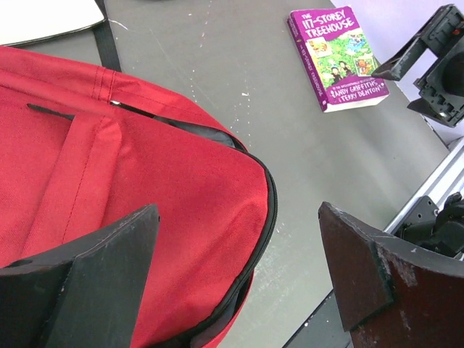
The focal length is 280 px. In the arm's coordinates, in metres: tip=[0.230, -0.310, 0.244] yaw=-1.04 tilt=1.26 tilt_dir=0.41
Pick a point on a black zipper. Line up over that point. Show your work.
Black zipper: at (205, 324)
Going straight down, the gripper lands at: (188, 245)
Error right in the picture ≈ 0.027 m
Error up in the picture ≈ -0.076 m
Picture right, in the arm's axes = (cos(yaw), sin(yaw)) = (cos(-1.04), sin(-1.04)) = (0.506, -0.862)
Picture up, in the arm's axes = (-sin(yaw), cos(yaw)) = (0.862, 0.506)
Move = error right * picture right + error up * picture up = 0.027 * (0.506, -0.862) + (-0.076) * (0.862, 0.506) = (-0.052, -0.062) m
Target = tip + move = (0.230, -0.310) + (-0.052, -0.062) = (0.178, -0.372) m
Length of the move = sqrt((-0.052)^2 + (-0.062)^2) = 0.081 m
Lined up already (within 0.02 m)? 0.081 >= 0.02, so no
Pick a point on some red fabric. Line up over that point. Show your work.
Red fabric: at (76, 175)
Going straight down, the gripper lands at: (188, 245)
Error right in the picture ≈ -0.112 m
Error up in the picture ≈ 0.060 m
Picture right, in the arm's axes = (cos(yaw), sin(yaw)) = (cos(-1.04), sin(-1.04)) = (0.506, -0.862)
Picture up, in the arm's axes = (-sin(yaw), cos(yaw)) = (0.862, 0.506)
Move = error right * picture right + error up * picture up = -0.112 * (0.506, -0.862) + 0.060 * (0.862, 0.506) = (-0.005, 0.127) m
Target = tip + move = (0.230, -0.310) + (-0.005, 0.127) = (0.225, -0.183) m
Length of the move = sqrt((-0.005)^2 + 0.127^2) = 0.127 m
Lined up already (within 0.02 m)? 0.127 >= 0.02, so no
